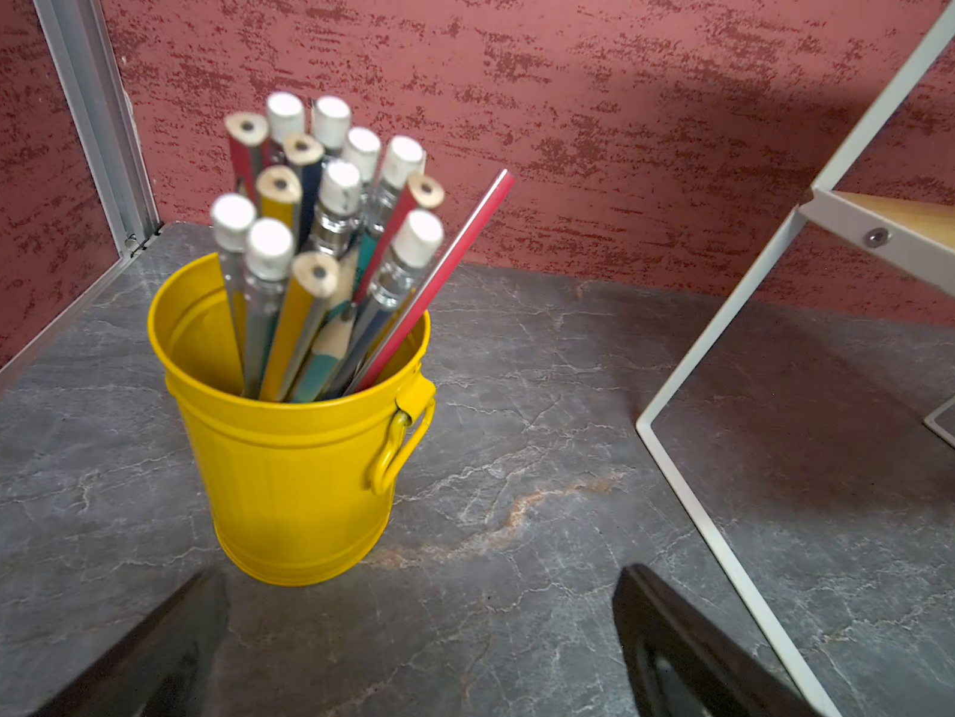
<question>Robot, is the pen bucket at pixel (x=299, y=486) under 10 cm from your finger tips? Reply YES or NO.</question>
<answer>YES.</answer>
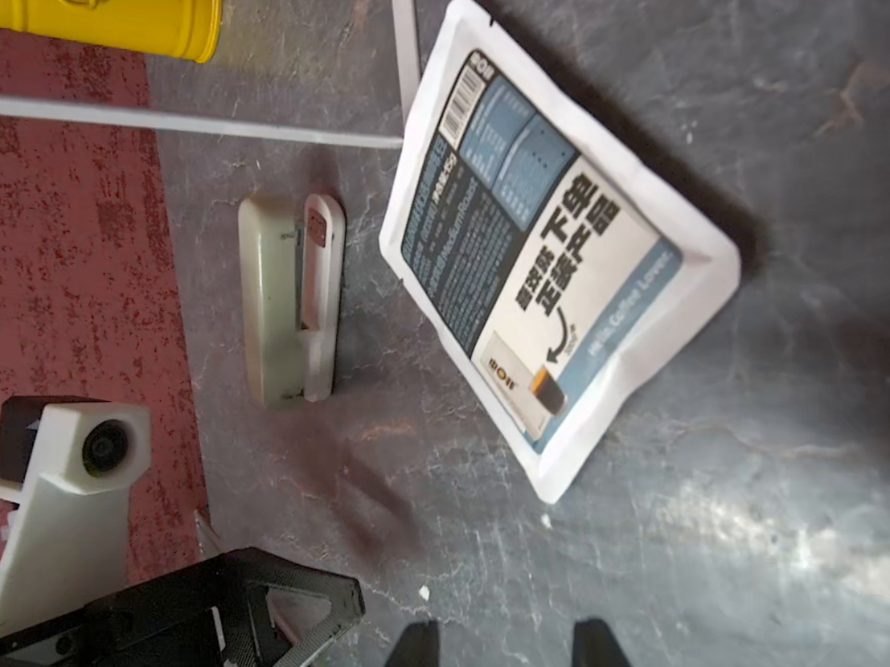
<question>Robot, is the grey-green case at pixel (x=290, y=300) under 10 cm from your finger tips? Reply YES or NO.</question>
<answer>NO.</answer>
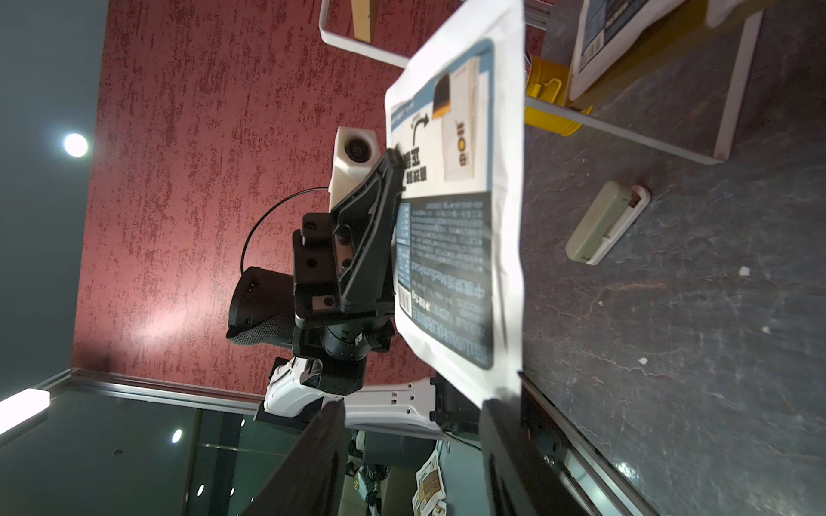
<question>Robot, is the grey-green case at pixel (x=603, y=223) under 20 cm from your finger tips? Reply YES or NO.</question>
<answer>NO.</answer>
